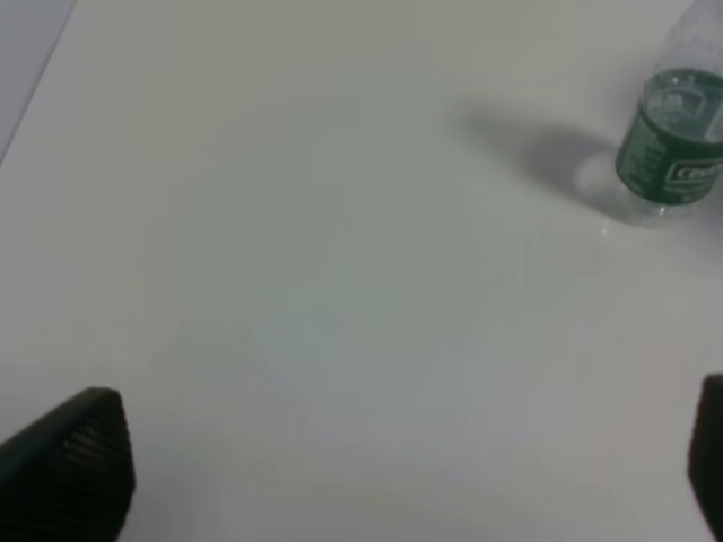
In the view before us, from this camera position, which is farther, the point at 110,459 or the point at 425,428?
the point at 425,428

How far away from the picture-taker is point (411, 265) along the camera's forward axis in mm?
407

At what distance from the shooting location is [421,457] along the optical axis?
1.100ft

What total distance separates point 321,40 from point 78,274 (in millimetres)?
267

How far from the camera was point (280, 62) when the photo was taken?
0.524 meters

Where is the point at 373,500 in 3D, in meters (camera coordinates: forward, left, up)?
(0.322, -0.003, -0.106)

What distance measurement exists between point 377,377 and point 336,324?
4.0 cm

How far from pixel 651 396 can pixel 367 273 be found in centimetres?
16.6

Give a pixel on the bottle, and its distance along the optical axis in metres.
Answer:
(669, 148), 0.351 metres

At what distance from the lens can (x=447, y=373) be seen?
36.4 centimetres

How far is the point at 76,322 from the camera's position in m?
0.381

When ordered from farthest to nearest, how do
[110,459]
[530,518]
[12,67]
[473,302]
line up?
[12,67]
[473,302]
[530,518]
[110,459]

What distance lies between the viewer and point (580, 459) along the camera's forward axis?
1.103 ft

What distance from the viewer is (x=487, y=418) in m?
0.349

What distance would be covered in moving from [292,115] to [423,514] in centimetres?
29.1

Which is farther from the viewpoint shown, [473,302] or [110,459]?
[473,302]

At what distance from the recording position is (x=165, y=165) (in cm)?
45.8

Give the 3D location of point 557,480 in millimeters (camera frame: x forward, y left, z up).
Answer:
(330, -91, -98)
